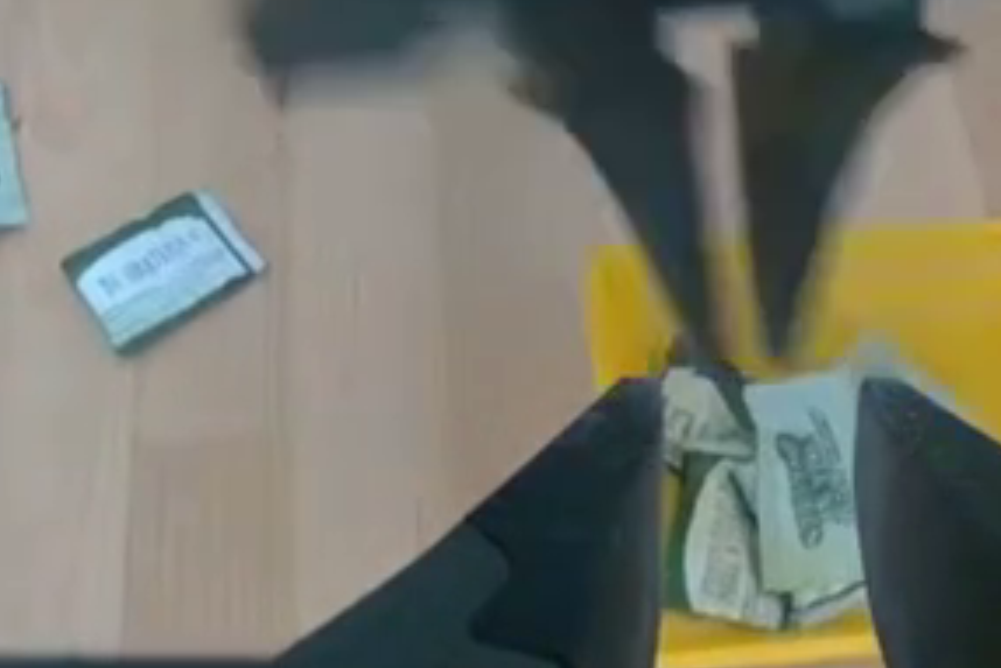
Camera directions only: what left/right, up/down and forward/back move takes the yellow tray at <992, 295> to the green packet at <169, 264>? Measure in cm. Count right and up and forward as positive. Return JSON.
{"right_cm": -25.9, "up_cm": 1.0, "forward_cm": 1.0}
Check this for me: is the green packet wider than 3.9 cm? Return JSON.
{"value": true}
